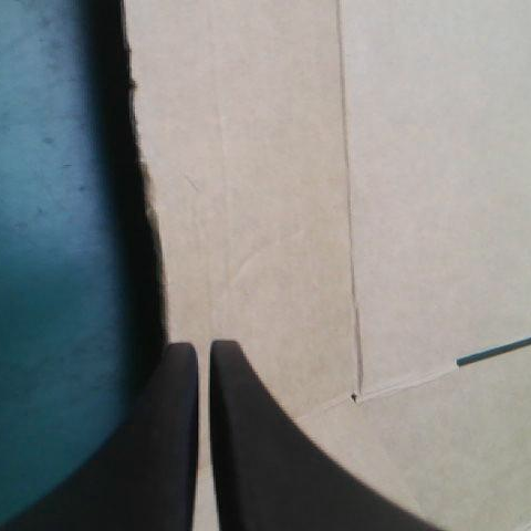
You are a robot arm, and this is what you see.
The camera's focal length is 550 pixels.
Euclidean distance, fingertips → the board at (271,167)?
Distance is 11.8cm.

